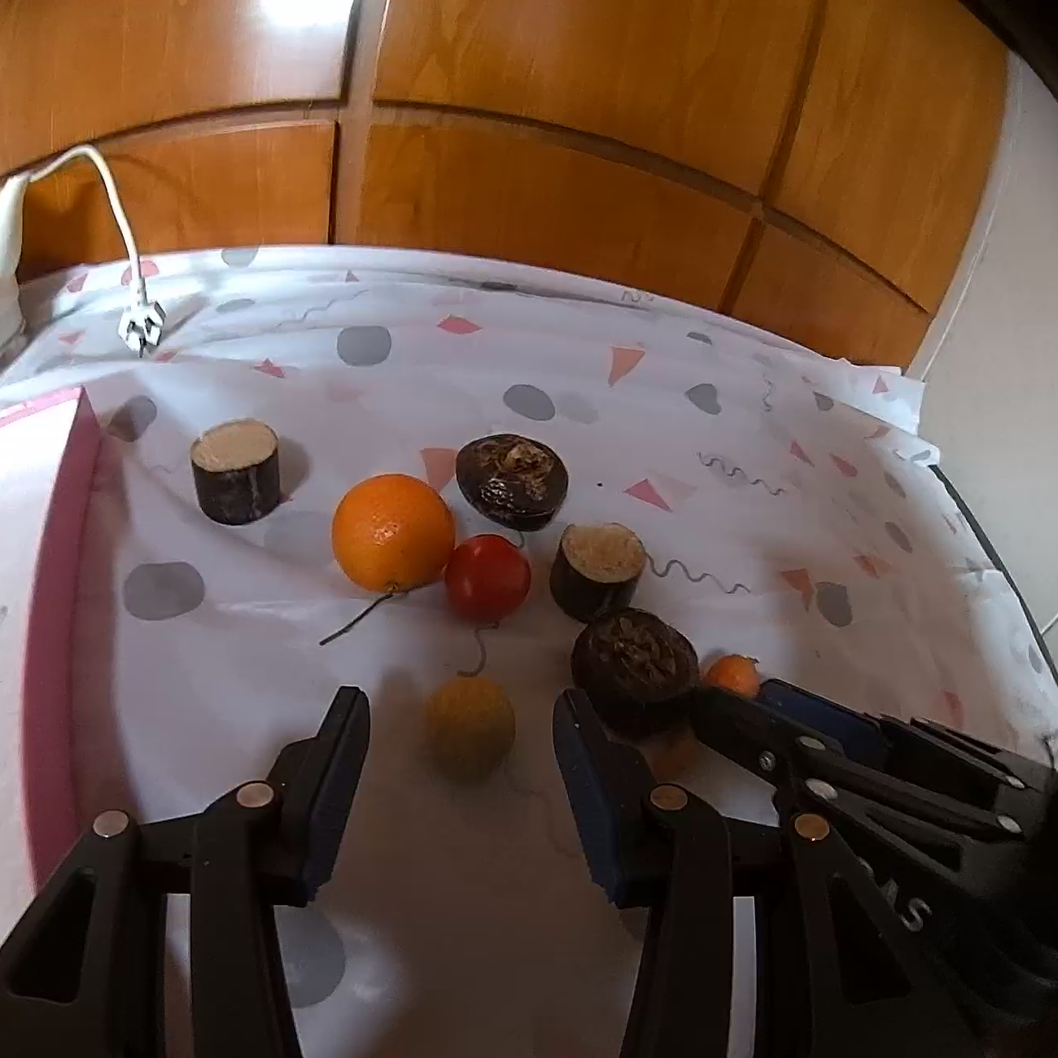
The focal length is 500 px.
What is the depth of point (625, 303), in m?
0.39
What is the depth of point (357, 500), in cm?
15.3
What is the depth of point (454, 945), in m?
0.10
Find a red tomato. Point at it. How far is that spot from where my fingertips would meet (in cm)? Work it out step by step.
Where the fingertips would meet: at (457, 697), depth ~ 13.1 cm
Red tomato: at (487, 574), depth ~ 16.1 cm
Ahead = object depth - fingertip depth = 16.1 - 13.1 = 3.0 cm
Right of the fingertips ~ 1.0 cm
Down from the fingertips ~ -3.2 cm
Total distance = sqrt(ahead**2 + right**2 + down**2) = sqrt(3.0**2 + 1.0**2 + (-3.2)**2) = 4.5 cm
